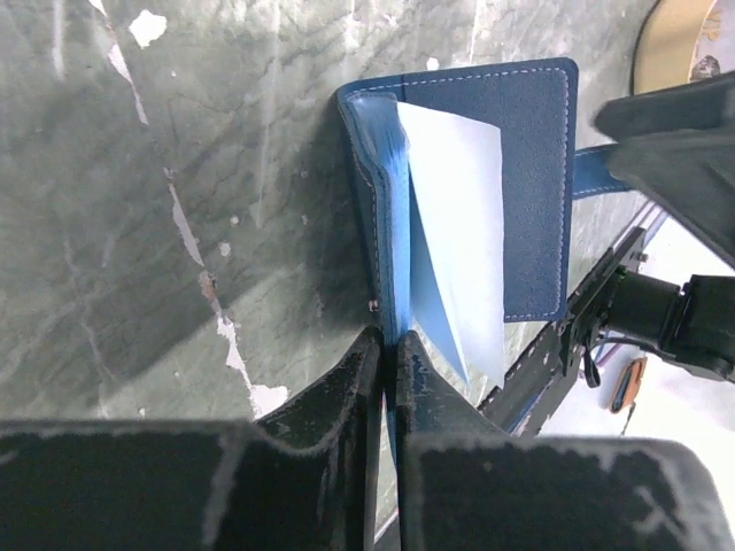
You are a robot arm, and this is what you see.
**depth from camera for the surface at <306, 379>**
About 19.7 cm

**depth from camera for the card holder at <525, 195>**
About 16.8 cm

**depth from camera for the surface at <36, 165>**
About 11.3 cm

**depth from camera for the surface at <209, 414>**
About 16.7 cm

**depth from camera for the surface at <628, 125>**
About 21.3 cm

